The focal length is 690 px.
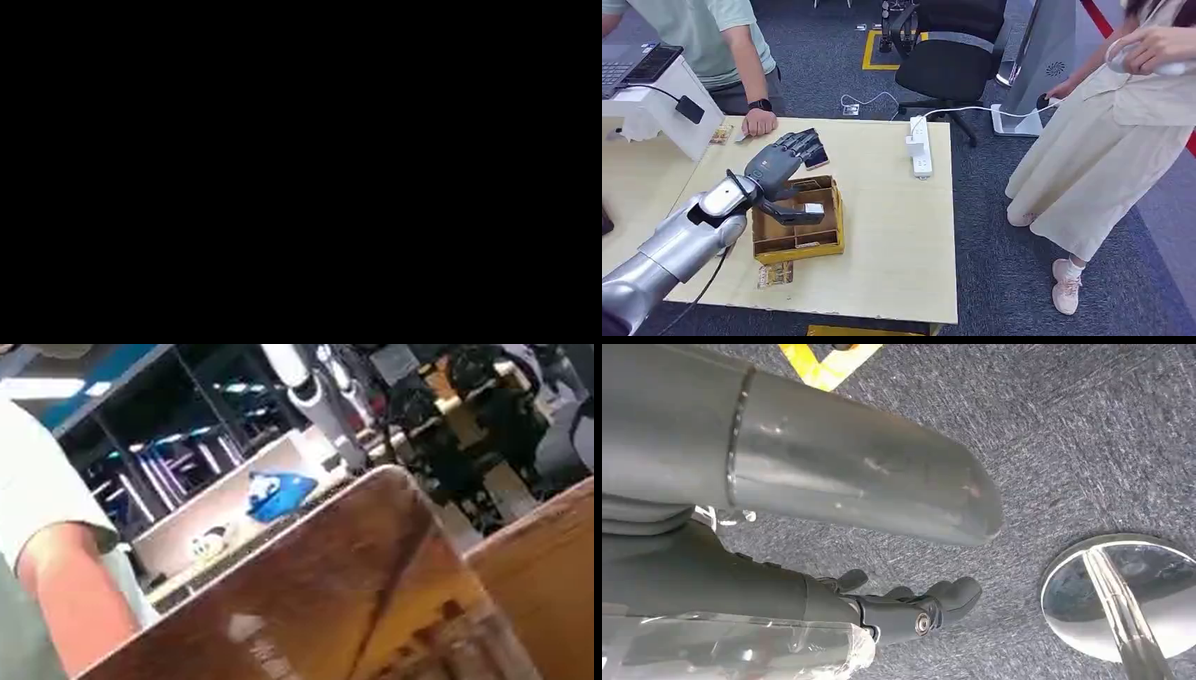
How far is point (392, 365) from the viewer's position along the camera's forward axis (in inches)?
76.29

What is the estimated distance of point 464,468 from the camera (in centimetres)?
205.0

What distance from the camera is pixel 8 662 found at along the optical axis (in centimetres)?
78.8

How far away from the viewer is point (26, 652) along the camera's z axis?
798 millimetres

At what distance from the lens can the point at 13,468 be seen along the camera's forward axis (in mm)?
729
